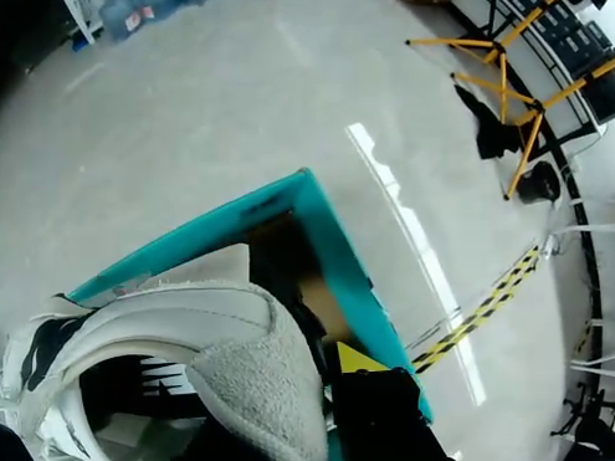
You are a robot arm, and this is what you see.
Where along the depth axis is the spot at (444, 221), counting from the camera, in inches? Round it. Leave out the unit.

50

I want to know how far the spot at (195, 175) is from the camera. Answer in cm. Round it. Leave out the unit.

113

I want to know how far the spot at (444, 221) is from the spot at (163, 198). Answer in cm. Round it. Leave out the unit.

141

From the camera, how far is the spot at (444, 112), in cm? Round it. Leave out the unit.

139

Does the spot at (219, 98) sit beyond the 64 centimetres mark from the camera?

yes

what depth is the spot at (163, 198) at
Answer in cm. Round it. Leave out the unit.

109

